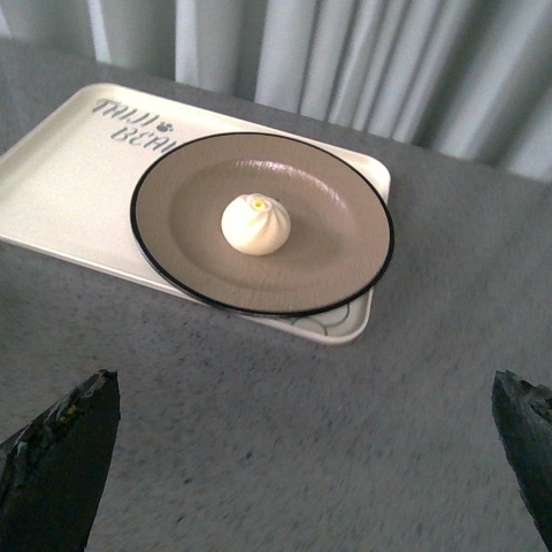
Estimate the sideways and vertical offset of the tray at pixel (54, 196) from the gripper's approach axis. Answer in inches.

It's 8 in left and 3 in down.

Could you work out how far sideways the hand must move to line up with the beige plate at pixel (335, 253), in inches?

Approximately 2 in right.

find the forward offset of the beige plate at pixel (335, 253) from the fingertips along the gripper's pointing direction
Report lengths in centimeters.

Roughly 28 cm ahead of the tips.

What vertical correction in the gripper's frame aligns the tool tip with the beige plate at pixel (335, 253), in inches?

Go 4 in down.

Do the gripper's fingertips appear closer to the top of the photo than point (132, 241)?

No.

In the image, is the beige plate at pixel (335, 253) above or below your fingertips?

In the image, the beige plate at pixel (335, 253) is above the fingertips.

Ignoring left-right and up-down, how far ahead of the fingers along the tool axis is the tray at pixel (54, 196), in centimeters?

34 cm more.

